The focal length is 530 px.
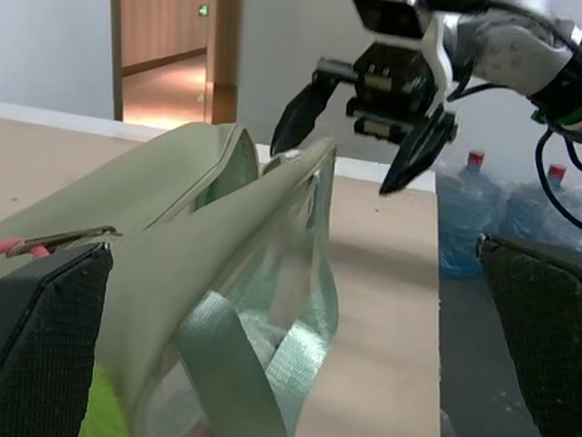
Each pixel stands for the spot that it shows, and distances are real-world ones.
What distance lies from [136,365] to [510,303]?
80mm

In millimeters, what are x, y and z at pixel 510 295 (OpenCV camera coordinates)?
(38, 13, 93)

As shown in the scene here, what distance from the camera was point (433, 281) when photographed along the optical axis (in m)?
0.458

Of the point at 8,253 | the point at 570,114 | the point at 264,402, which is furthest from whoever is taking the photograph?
the point at 570,114

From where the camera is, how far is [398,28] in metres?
0.324

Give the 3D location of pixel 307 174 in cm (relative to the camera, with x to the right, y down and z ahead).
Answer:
(0.7, -1.9, 22.8)

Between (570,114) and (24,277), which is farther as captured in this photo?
(570,114)

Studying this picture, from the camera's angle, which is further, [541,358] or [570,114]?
[570,114]

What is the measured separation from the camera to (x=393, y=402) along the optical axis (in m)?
0.320

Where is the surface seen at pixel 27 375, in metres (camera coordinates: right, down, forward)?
(-0.034, 0.020, 0.064)

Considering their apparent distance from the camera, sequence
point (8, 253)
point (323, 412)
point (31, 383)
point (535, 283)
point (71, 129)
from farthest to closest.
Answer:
point (71, 129) → point (323, 412) → point (8, 253) → point (535, 283) → point (31, 383)

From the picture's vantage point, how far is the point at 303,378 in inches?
9.49

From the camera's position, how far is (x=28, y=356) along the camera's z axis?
65 millimetres

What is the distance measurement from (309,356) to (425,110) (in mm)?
191

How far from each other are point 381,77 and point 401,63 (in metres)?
0.015

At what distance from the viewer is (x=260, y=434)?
0.193 metres

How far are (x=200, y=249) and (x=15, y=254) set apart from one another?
0.174ft

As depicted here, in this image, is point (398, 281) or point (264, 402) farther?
point (398, 281)

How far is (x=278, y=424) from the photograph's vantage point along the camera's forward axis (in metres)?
0.192

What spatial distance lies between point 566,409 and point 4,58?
101.5cm

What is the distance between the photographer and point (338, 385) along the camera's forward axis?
1.075ft

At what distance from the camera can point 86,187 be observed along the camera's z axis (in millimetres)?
200

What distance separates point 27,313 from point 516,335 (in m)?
0.077
